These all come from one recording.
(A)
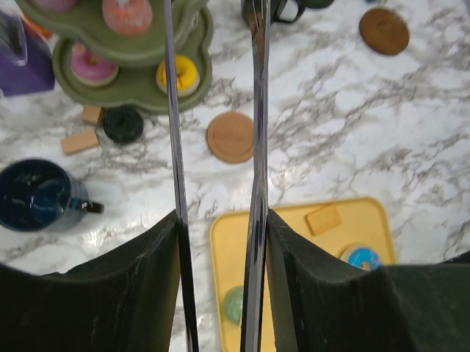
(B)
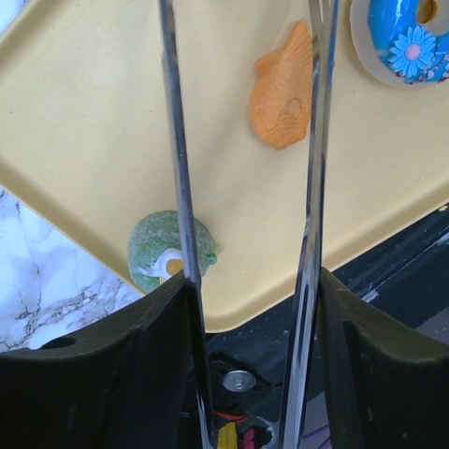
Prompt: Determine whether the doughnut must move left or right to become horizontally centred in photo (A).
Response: Right

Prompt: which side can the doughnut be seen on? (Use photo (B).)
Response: Right

